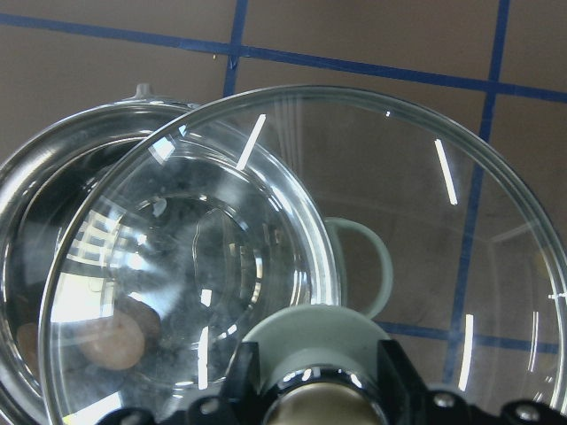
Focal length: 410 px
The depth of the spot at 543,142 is 15.1 in.
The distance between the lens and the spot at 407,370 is 5.1 in.
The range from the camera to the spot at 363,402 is 4.8 in.
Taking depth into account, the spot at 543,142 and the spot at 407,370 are 13.5 in apart.
